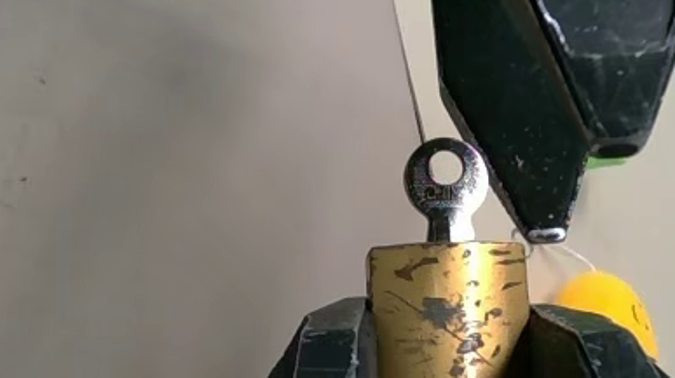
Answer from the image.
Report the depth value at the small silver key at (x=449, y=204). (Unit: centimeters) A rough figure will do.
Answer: 11 cm
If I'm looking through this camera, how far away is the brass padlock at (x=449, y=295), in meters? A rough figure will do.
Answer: 0.10 m
